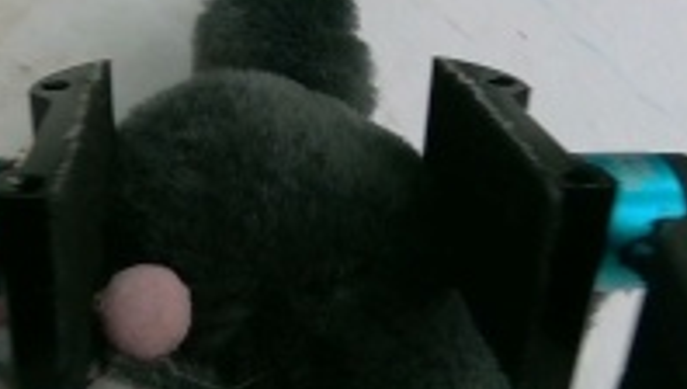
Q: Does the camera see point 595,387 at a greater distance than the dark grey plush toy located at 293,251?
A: Yes
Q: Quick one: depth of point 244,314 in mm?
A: 96
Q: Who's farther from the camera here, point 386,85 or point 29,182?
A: point 386,85
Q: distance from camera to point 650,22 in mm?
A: 201
